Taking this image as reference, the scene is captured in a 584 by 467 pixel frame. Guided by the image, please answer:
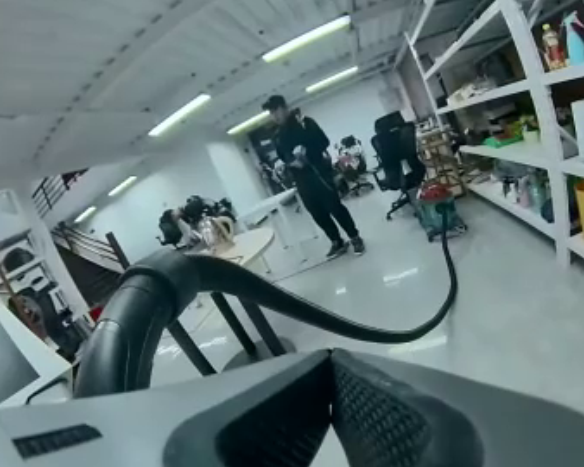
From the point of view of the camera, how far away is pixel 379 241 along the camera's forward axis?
8.528ft

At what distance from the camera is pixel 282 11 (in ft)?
8.81

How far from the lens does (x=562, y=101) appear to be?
1.12 metres

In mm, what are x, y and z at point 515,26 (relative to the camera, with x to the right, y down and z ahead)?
(990, -981, 739)

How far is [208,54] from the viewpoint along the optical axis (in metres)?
3.13

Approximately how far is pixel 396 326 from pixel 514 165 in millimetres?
1899

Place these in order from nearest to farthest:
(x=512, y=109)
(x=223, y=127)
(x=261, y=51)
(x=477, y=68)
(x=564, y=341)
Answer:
(x=564, y=341) < (x=512, y=109) < (x=477, y=68) < (x=261, y=51) < (x=223, y=127)

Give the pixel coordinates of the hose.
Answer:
(154, 296)

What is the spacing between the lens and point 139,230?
6164mm

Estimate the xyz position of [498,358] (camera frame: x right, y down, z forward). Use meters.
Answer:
(0.883, 0.567, 0.863)

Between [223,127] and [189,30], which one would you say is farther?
[223,127]

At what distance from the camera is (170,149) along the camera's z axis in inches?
228.18

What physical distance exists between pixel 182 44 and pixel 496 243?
3.78 m

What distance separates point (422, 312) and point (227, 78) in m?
4.47

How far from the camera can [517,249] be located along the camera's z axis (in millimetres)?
1352

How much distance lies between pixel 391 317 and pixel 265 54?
11.000 feet

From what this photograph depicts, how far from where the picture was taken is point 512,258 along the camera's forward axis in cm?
132.6

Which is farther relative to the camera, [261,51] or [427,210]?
[261,51]
